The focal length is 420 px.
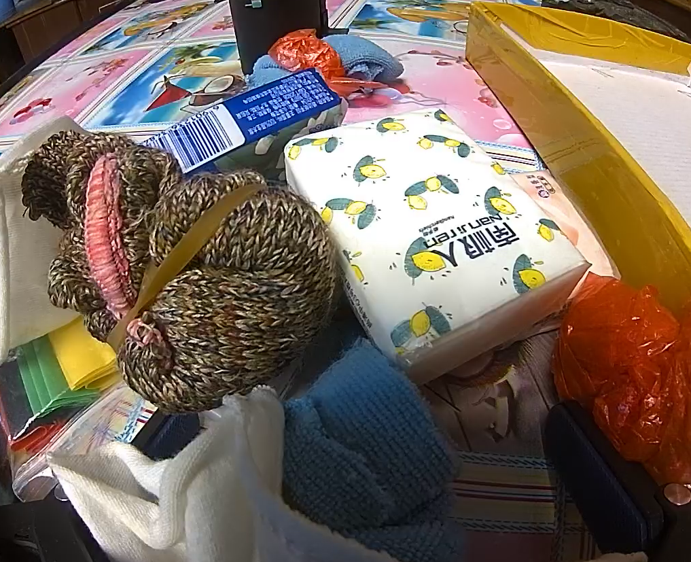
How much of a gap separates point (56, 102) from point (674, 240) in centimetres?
39.3

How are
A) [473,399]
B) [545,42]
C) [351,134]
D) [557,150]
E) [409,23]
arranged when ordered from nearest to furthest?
[473,399]
[351,134]
[557,150]
[545,42]
[409,23]

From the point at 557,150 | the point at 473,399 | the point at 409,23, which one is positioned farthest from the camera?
the point at 409,23

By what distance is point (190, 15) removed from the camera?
371 mm

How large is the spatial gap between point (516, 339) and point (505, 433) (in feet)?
0.090

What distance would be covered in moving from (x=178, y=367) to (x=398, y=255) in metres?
0.055

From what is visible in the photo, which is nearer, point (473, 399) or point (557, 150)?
point (473, 399)

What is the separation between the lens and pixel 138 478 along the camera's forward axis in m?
0.067

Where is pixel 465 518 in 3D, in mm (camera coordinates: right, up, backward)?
(28, -58, -87)

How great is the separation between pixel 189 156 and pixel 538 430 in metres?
0.133

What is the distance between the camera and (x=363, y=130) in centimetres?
12.8

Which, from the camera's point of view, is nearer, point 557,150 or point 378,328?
point 378,328

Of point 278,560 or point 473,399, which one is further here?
point 473,399

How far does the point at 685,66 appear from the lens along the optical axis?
23.3 centimetres

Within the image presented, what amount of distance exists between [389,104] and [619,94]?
0.539 ft

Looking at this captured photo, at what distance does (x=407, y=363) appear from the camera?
0.088 meters

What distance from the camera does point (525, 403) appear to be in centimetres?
10.4

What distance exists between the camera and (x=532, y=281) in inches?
3.67

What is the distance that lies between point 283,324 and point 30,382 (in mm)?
102

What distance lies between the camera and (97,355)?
11.4 cm

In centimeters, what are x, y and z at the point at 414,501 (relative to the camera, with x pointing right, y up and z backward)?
(1.2, -3.8, -6.5)

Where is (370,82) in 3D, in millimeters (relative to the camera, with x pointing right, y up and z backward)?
(12, 107, -208)

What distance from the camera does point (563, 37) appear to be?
0.766ft
